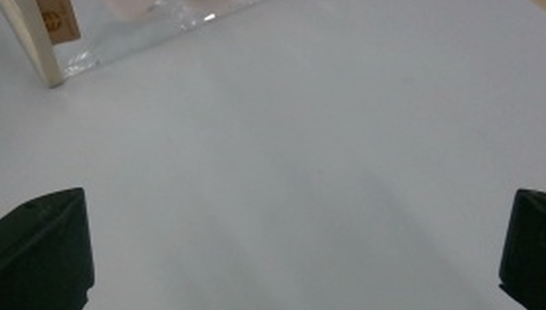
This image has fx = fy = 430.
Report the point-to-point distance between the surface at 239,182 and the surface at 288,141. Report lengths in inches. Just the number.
1.6
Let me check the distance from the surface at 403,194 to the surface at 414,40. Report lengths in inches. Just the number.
5.1
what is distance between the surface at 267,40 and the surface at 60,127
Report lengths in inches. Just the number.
5.8
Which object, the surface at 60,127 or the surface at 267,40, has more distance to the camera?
surface at 267,40
